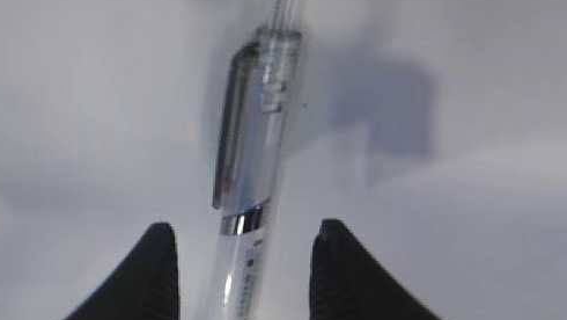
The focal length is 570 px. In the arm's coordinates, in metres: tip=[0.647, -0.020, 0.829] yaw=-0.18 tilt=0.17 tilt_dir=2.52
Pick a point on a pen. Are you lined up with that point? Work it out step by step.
Pen: at (251, 210)
Going straight down, the gripper lands at: (252, 190)
Gap right in the image ~ 0.000 m
Gap up in the image ~ -0.005 m
Image right, in the arm's axes = (cos(yaw), sin(yaw)) = (cos(-0.18), sin(-0.18)) = (0.984, -0.179)
Image up, in the arm's axes = (-sin(yaw), cos(yaw)) = (0.179, 0.984)
Move = gap right * image right + gap up * image up = 0.000 * (0.984, -0.179) + (-0.005) * (0.179, 0.984) = (-0.001, -0.005) m
Target = tip + move = (0.647, -0.020) + (-0.001, -0.005) = (0.646, -0.025) m
Length of the move = sqrt((-0.001)**2 + (-0.005)**2) = 0.005 m
Lined up (within 0.02 m)? 0.005 < 0.02, so yes
